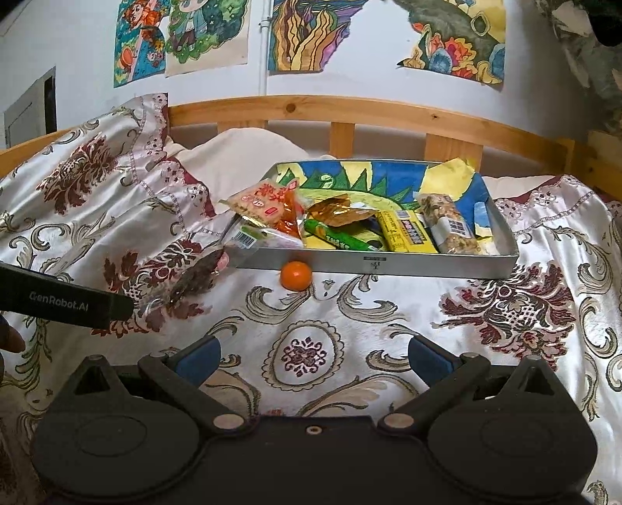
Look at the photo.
Tell me how far into the scene the orange at [296, 275] sits, measured from the camera. Answer: It's about 29.7 cm away.
Guess how far the surface at [84, 271] is from the lens. Answer: Roughly 25.0 cm from the viewpoint.
For this image, determine the depth of the surface at [382, 116]. Answer: The depth is 48.5 cm.
Depth ordering question: the surface at [329, 383] in front of the surface at [247, 145] relative to the camera? (Y/N) Answer: Y
Camera-to-surface at [421, 408] range? Answer: About 6.0 cm from the camera.
Straight-line distance, the surface at [247, 145] to the surface at [329, 383]? Answer: approx 47.2 cm
how much further is the surface at [289, 26] than the surface at [286, 198] from the cam Answer: 8.1 cm behind.
